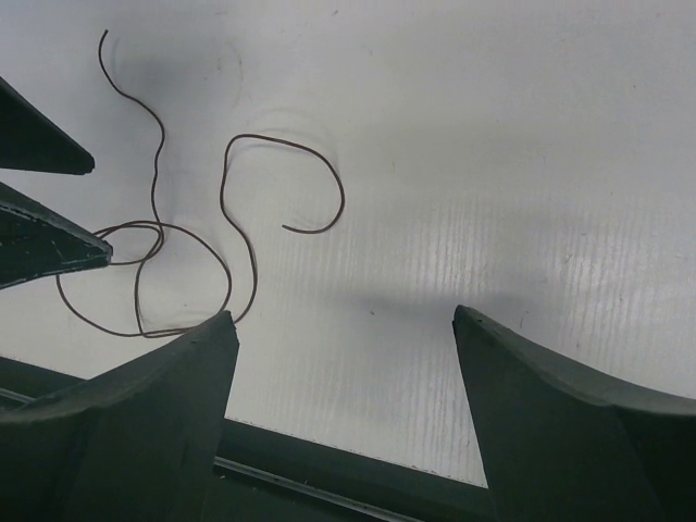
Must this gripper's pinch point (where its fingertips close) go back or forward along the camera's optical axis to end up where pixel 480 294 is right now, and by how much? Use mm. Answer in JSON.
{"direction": "forward", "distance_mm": 71}

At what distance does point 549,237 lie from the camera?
0.209 metres

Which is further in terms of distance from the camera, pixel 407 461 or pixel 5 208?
pixel 407 461

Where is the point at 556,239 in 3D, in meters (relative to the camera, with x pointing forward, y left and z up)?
(0.208, -0.102, 0.013)

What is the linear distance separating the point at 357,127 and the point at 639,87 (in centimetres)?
14.0

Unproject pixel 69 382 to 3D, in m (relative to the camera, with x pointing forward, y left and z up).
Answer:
(0.328, 0.219, -0.090)

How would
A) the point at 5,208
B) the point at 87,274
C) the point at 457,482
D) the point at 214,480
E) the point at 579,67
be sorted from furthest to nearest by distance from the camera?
the point at 87,274
the point at 214,480
the point at 457,482
the point at 579,67
the point at 5,208

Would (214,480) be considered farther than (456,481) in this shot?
Yes

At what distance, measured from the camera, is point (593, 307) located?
202 mm

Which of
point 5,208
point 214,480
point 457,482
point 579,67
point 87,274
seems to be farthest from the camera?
point 87,274

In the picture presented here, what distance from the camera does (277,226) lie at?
0.263 metres

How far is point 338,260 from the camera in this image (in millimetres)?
249

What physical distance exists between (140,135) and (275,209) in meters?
0.126

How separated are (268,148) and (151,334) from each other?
0.507ft

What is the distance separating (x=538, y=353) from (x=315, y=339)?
16.9 centimetres

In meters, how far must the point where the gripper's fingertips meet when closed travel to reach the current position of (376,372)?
0.102

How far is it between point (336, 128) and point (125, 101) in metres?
0.172

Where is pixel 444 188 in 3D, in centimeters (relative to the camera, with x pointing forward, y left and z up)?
(22.8, -5.1, 4.2)

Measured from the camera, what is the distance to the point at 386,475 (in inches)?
9.44

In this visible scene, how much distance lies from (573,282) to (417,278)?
0.077 metres

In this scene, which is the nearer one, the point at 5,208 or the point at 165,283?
the point at 5,208

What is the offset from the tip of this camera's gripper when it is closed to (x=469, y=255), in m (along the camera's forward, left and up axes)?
(0.073, -0.064, 0.024)

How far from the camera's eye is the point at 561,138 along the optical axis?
208mm

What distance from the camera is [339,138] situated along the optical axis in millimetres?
249

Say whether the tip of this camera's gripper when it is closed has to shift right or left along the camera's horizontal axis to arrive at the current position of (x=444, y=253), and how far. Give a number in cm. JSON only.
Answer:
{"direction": "right", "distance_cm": 5.2}

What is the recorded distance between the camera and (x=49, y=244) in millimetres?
185

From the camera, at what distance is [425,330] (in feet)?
0.757
